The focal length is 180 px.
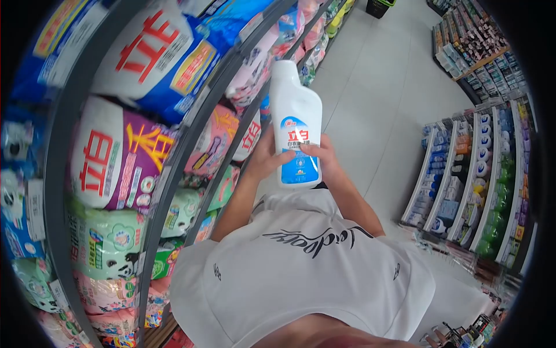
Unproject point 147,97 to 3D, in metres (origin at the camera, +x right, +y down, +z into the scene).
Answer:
(-0.241, -0.157, 0.259)

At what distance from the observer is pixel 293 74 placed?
269 millimetres

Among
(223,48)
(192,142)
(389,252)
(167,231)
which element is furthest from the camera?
(167,231)

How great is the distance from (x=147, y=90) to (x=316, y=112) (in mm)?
324

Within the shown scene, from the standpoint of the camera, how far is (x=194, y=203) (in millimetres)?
665

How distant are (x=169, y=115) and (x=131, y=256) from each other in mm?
392

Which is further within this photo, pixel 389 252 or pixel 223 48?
pixel 223 48

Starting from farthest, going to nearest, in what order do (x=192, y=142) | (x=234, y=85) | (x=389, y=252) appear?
(x=234, y=85)
(x=192, y=142)
(x=389, y=252)

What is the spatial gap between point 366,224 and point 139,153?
54.6 cm

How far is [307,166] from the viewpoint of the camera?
13.29 inches

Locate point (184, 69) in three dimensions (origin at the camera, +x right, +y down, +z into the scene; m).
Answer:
(-0.170, -0.214, 0.270)

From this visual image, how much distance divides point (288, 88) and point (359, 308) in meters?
0.338

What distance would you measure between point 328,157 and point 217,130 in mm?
382

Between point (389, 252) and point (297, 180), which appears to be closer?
point (389, 252)

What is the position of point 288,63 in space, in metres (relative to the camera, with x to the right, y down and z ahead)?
(0.032, -0.202, 0.264)

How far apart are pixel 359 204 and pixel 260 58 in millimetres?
523

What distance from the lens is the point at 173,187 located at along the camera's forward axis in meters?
0.423

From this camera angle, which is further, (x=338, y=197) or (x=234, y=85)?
(x=234, y=85)

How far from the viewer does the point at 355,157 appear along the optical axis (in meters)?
1.510

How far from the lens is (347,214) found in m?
0.407

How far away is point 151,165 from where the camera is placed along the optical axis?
0.328 meters

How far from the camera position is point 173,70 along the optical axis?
259 mm

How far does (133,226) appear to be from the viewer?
341 millimetres
